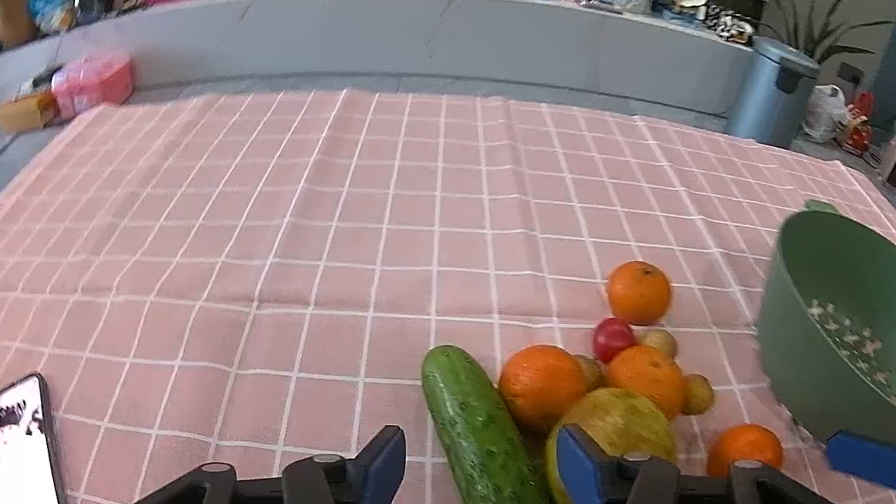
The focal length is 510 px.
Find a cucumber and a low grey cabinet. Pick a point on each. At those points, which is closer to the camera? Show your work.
Cucumber: at (488, 460), depth ≈ 21.0 cm
Low grey cabinet: at (410, 37), depth ≈ 145.7 cm
Compare the depths: 21.0 < 145.7
Closer: cucumber
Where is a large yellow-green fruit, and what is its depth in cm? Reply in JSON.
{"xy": [621, 426], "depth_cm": 19.6}
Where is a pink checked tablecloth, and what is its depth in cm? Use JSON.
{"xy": [273, 242], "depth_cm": 33.9}
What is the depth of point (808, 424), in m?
0.26
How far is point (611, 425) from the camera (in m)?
0.20
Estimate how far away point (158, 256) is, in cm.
31.8
